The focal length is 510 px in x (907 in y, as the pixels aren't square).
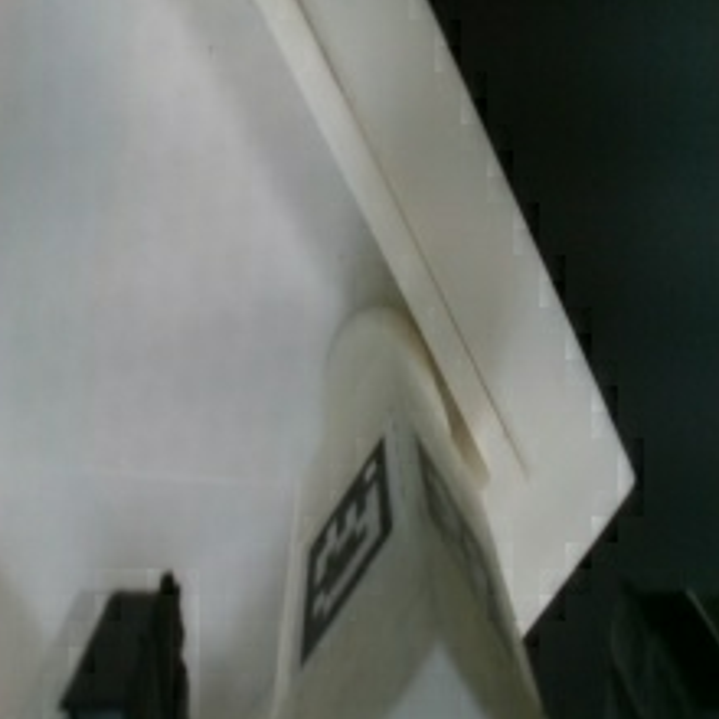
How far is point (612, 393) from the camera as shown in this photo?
16.1cm

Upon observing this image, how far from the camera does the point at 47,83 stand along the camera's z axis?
0.135 m

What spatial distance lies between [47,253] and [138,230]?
2.5 centimetres

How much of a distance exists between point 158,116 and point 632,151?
13.2 cm

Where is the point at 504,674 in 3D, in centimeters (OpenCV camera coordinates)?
(2.1, 2.5, 7.4)

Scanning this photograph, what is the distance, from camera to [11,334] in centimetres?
14.6

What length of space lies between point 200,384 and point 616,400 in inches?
4.98

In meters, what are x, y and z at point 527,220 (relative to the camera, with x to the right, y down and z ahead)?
(0.049, -0.023, 0.150)

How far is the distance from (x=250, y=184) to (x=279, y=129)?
0.012m

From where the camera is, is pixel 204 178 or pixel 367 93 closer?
pixel 367 93

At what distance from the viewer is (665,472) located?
0.545 ft

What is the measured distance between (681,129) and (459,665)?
0.132m

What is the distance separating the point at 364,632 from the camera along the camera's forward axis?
0.072m

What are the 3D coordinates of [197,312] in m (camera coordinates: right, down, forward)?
(-0.046, -0.008, 0.148)

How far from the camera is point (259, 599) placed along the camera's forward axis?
16.3 centimetres

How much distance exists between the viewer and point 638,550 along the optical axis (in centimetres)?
17.0

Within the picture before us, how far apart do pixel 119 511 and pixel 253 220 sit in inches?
2.55

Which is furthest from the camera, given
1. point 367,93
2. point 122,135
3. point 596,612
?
point 596,612

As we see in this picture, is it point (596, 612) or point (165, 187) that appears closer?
point (165, 187)

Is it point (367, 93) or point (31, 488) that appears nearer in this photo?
point (367, 93)

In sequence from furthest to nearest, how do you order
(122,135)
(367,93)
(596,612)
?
1. (596,612)
2. (122,135)
3. (367,93)

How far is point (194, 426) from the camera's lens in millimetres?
153

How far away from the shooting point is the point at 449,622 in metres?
0.065
